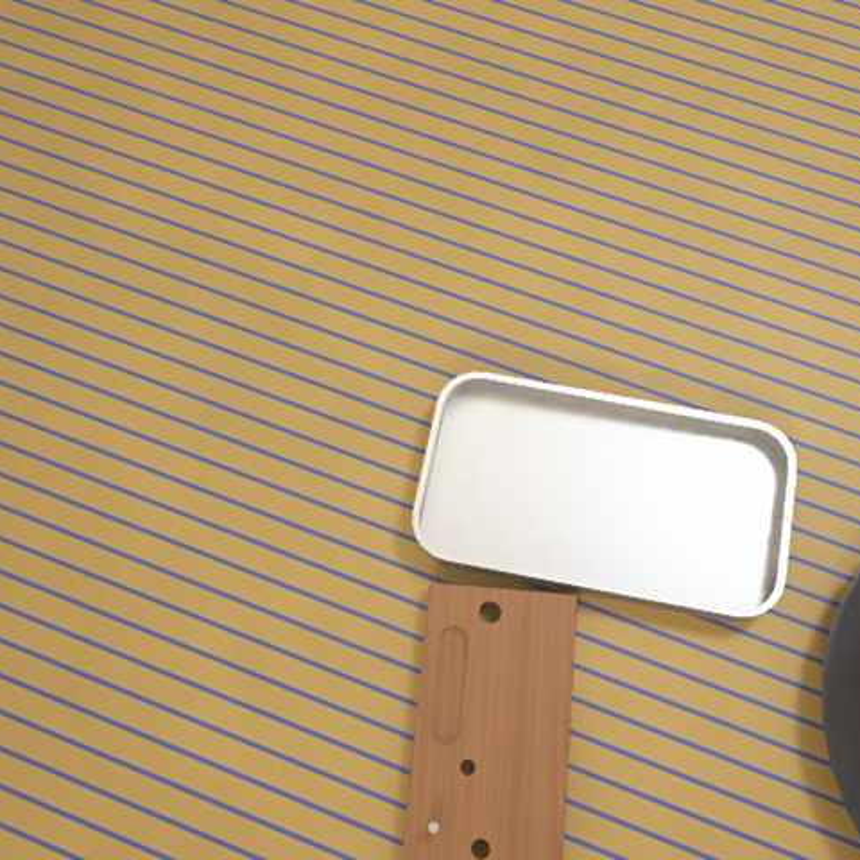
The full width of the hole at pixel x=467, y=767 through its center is 0.7 centimeters.
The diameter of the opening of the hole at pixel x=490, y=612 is 1.0 centimeters.
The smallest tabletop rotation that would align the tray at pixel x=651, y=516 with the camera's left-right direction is 12°.
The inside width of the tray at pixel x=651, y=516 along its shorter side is 8.5 centimeters.
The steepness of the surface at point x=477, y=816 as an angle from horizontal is 0°.
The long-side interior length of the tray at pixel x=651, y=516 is 16.2 centimeters.
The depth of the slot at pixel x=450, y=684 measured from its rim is 0.3 centimeters.
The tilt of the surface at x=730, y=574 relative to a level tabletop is 0°.
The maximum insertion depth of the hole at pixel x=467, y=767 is 0.8 centimeters.
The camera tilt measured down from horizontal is 71°.
